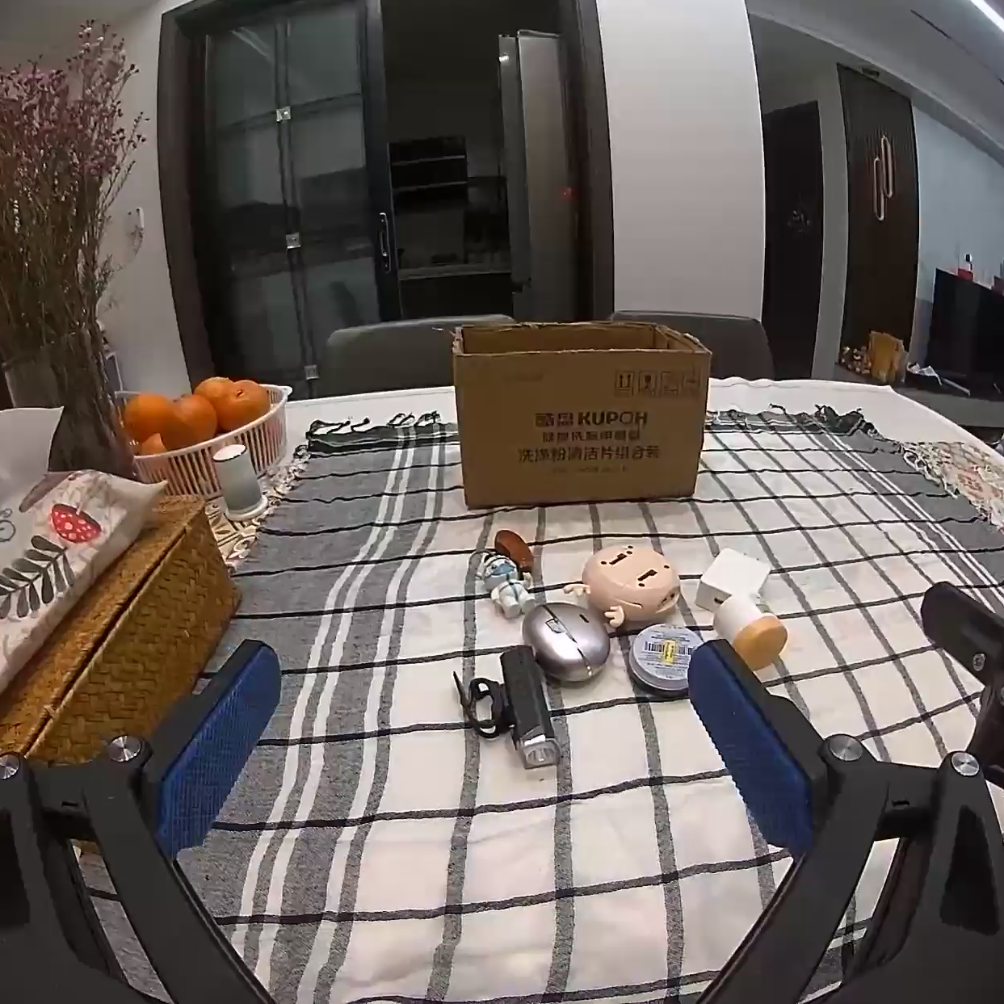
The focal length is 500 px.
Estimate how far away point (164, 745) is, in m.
0.065
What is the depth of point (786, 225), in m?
2.604
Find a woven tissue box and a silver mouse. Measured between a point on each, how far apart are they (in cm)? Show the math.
Woven tissue box: pixel (132, 648), depth ≈ 22.9 cm
Silver mouse: pixel (568, 637), depth ≈ 28.9 cm
Offset in the image plane ≈ 25.7 cm
Depth offset = 28.9 - 22.9 = 6.0 cm
Straight-line distance = √(offset in the image plane² + depth offset²) = √(25.7² + 6.0²) = 26.4 cm
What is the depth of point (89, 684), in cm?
18.8
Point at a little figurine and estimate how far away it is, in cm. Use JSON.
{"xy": [631, 582], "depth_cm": 31.8}
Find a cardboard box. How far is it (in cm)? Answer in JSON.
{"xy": [568, 411], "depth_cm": 42.6}
